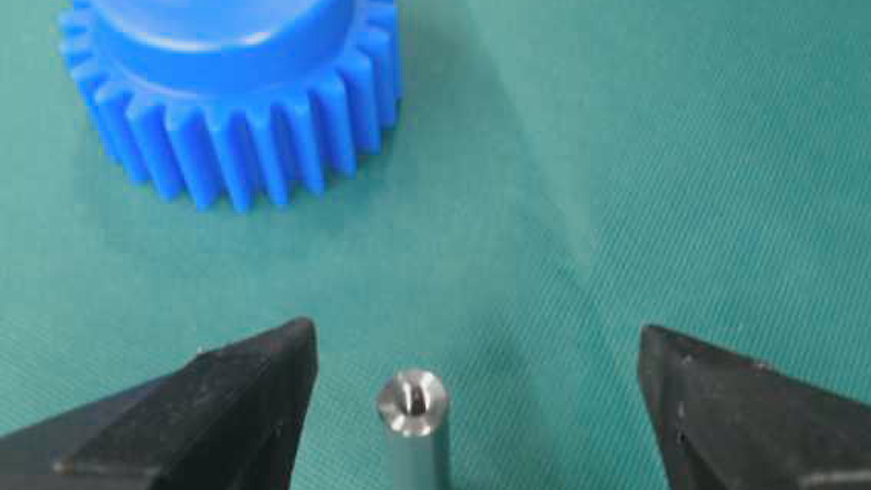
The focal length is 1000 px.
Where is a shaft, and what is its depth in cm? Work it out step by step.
Position in the image: (417, 449)
Edge pixels: (385, 453), (448, 452)
Apparent size = √((448 − 385)² + (453 − 452)²) = 63 px
Actual size ≈ 1.1 cm
Depth = focal length × actual size ÷ apparent size = 1000 × 1.1 ÷ 63 = 17.5 cm
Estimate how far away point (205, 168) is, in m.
0.23
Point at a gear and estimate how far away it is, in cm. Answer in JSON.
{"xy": [232, 65], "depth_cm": 21.7}
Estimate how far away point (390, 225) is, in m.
0.24
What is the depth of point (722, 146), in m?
0.26
